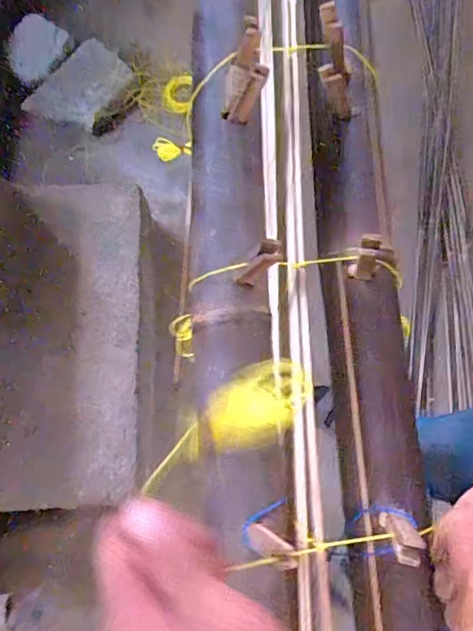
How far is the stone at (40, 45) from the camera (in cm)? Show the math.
Edges: (65, 30), (18, 79)
True size ≈ 18.9 cm
Size in the image = √((65 − 18)² + (79 − 30)²) = 68 px
Focal length ≈ 480 px
Distance from the camera = focal length × true size / size in the image = 480 × 18.9 / 68 = 133.4 cm
